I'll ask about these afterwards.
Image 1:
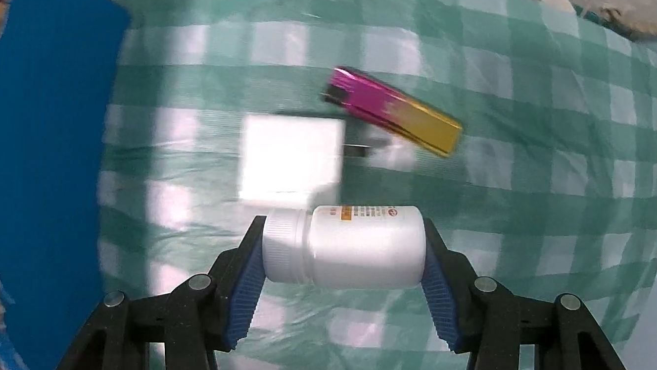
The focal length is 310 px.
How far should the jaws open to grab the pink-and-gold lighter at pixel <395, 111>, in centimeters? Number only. 2.4
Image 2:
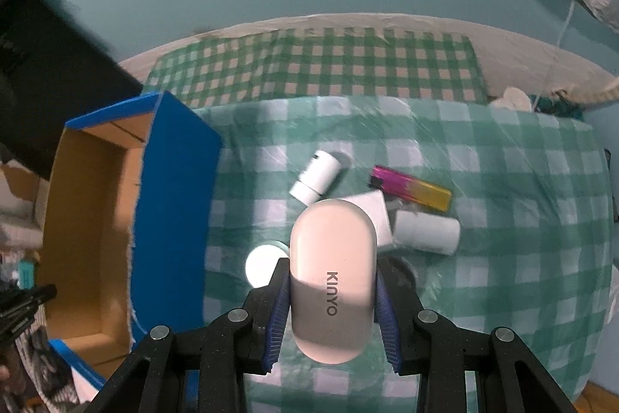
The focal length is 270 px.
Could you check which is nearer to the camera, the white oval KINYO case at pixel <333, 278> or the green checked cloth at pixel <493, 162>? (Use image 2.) white oval KINYO case
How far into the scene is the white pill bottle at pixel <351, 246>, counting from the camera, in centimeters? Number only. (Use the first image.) 10.6
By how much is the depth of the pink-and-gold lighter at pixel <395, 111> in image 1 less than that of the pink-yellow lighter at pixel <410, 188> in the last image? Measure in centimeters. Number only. 7.5
